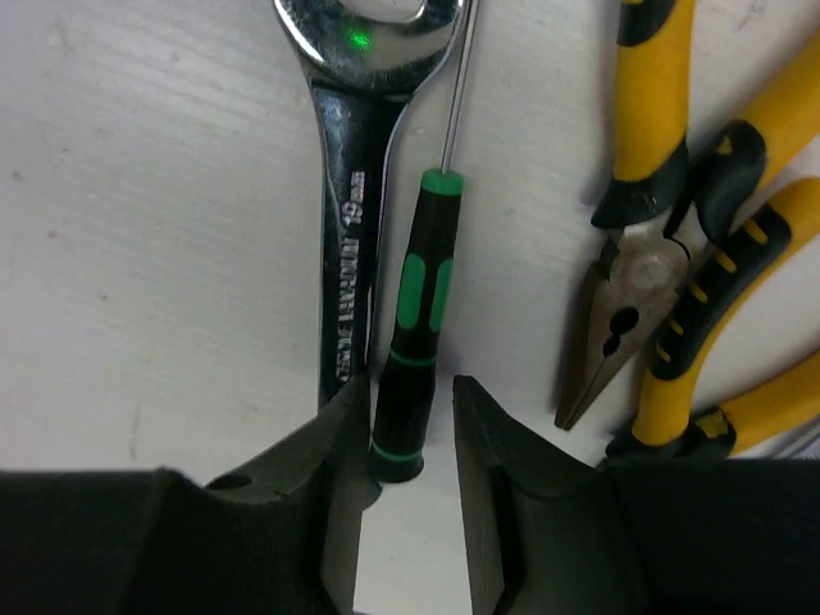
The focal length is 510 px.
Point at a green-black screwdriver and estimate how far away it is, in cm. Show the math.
Position in the image: (408, 377)
Edge pixels: (411, 238), (454, 245)
Size in pixels = sqrt((454 - 411)^2 + (245 - 238)^2) = 44 px
Actual size ≈ 1.1 cm
Depth = focal length * actual size / size in pixels = 510 * 1.1 / 44 = 12.8 cm
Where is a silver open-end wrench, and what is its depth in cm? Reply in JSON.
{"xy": [365, 67], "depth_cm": 10.3}
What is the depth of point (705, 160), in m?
0.108
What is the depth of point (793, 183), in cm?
11.0
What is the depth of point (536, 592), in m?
0.062
